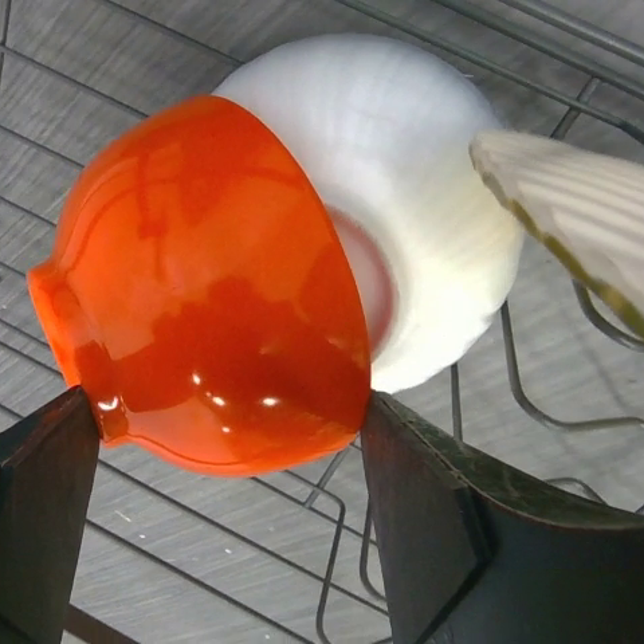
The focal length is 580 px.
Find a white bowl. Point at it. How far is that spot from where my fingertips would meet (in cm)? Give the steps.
Where the fingertips would meet: at (225, 395), depth ~ 14.9 cm
White bowl: at (400, 163), depth ~ 14.3 cm
Ahead = object depth - fingertip depth = 14.3 - 14.9 = -0.6 cm
Right of the fingertips ~ 4.4 cm
Down from the fingertips ~ -5.8 cm
Straight-line distance = sqrt(ahead**2 + right**2 + down**2) = sqrt((-0.6)**2 + 4.4**2 + (-5.8)**2) = 7.3 cm
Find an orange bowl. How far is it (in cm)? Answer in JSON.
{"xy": [204, 295], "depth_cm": 11.7}
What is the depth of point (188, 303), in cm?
11.8
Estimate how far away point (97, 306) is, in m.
0.124
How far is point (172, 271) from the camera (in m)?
0.118
